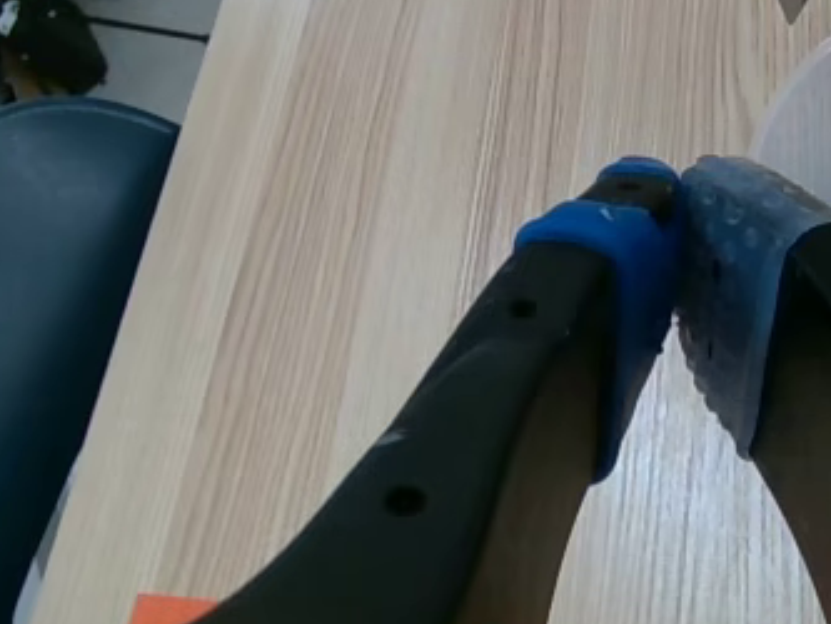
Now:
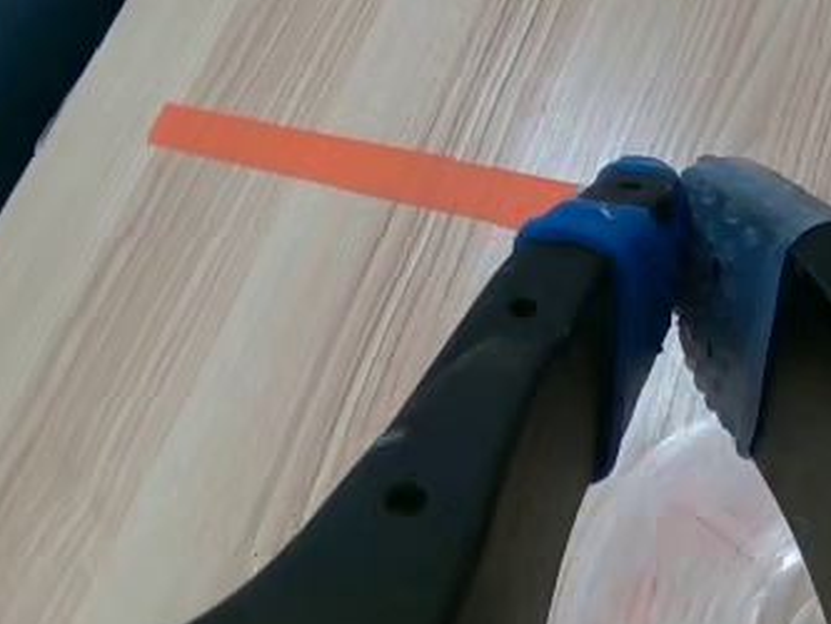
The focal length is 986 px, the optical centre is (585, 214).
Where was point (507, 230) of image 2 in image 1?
out of view
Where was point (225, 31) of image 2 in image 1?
[180, 494]
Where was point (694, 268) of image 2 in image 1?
on the gripper
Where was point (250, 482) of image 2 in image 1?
out of view
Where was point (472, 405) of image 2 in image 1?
on the gripper
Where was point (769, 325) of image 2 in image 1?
on the gripper
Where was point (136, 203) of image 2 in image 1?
out of view
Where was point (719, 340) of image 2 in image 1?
on the gripper
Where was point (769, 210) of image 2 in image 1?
on the gripper
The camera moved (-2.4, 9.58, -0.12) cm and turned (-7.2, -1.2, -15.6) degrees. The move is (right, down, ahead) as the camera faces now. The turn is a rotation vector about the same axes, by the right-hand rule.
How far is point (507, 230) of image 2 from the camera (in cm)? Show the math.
Same point in image 1: out of view, so can't triangulate
Estimated depth ≈ 32.3 cm
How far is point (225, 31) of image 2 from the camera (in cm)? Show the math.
Same point in image 1: (180, 494)
Lens distortion: small
Corrected for the turn = (180, 494) rotated by (7.2, 1.2, 15.6) degrees = (170, 252)
Parallax in y = 252 - 31 = 221 px
Pixels from centre = 252 - 214 = 38 px
Depth = (focal length * move down - pixels from centre * move ahead) / parallax = (986 * 9.58 - 38 * (-0.12)) / 221 = (9445.88 - (-4.56)) / 221 = 9450.44 / 221 = 42.8 cm
